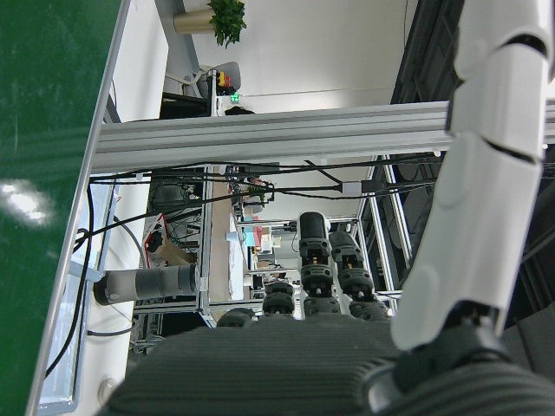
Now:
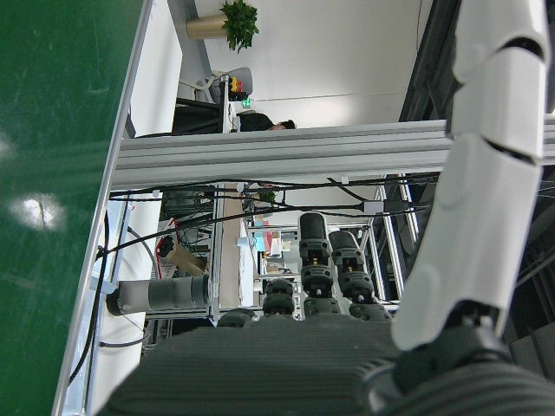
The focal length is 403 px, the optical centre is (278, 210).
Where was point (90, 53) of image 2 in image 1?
[70, 32]
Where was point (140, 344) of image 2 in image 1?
[128, 334]
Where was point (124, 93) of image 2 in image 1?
[105, 74]
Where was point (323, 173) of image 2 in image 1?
[302, 155]
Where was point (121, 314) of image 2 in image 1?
[109, 303]
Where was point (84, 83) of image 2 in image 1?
[64, 61]
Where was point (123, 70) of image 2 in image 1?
[104, 52]
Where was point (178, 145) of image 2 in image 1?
[160, 129]
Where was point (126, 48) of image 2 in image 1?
[106, 31]
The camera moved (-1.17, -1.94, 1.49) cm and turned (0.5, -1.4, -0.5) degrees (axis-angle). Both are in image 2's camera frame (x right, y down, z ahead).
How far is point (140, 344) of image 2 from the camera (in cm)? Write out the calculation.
In image 1: (128, 334)
Lens distortion: small
Without the rotation = (128, 334) rotated by (-0.5, 1.4, 0.5) degrees = (138, 335)
Disparity in y = 335 - 344 = -9 px, too small to triangulate
Estimated depth ≈ 109.7 cm
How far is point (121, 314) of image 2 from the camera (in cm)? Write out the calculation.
In image 1: (109, 303)
Lens distortion: small
Without the rotation = (109, 303) rotated by (-0.5, 1.4, 0.5) degrees = (119, 304)
Disparity in y = 304 - 314 = -10 px
Pixels from centre = 304 - 210 = 94 px
Depth = (focal length × move down - pixels from centre × move ahead) / disparity = (403 × (-1.94) - 94 × 1.49) / (-10) = (-781.82 - 140.06) / (-10) = -921.88 / (-10) = 92.2 cm
